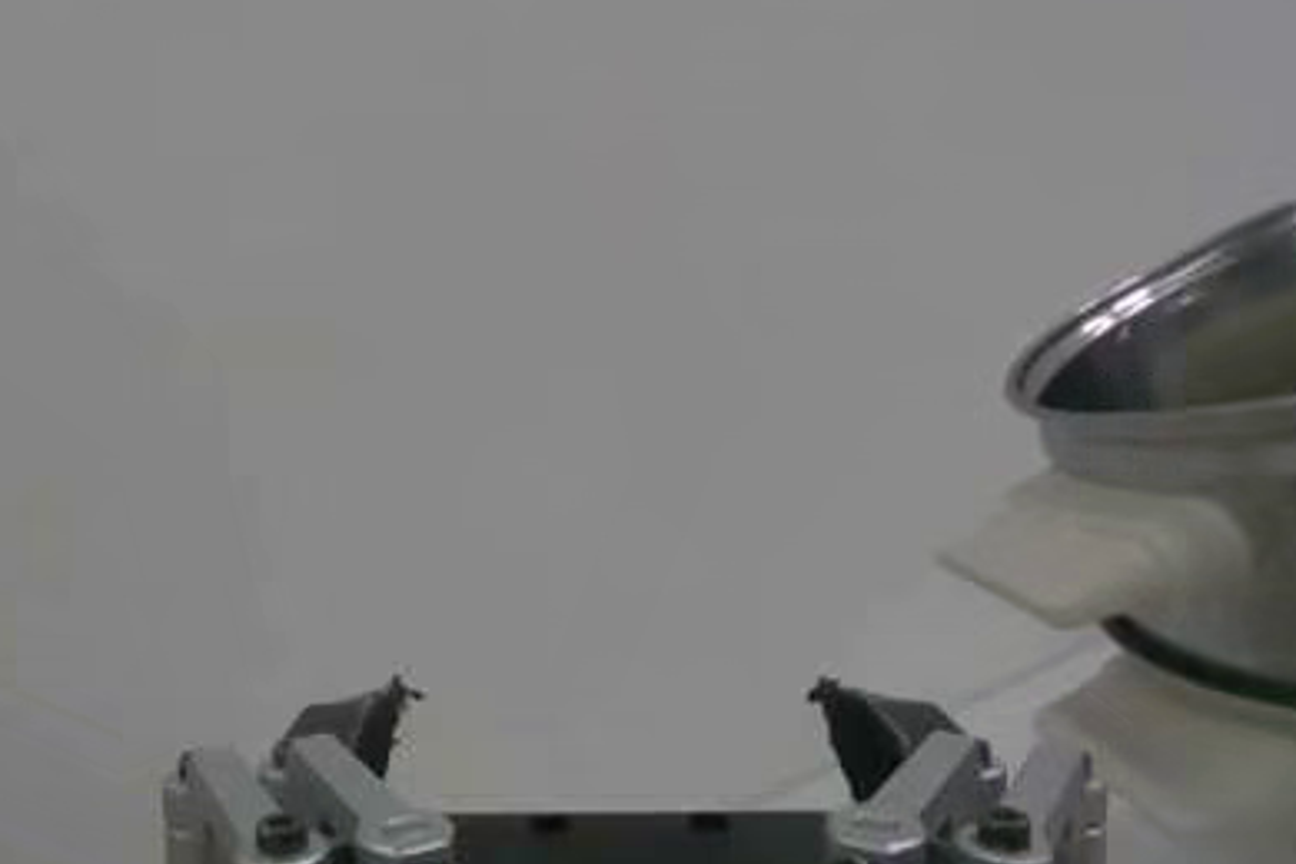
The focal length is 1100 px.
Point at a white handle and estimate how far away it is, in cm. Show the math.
Pixel: (1091, 553)
Edges: (975, 534), (1240, 583)
Apparent size = √((1240 − 975)² + (583 − 534)²) = 269 px
Real size ≈ 6.9 cm
Depth = focal length × real size ÷ apparent size = 1100 × 6.9 ÷ 269 = 28.2 cm
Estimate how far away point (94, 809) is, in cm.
61.3
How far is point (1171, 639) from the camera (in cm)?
28.0
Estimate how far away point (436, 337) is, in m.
0.586
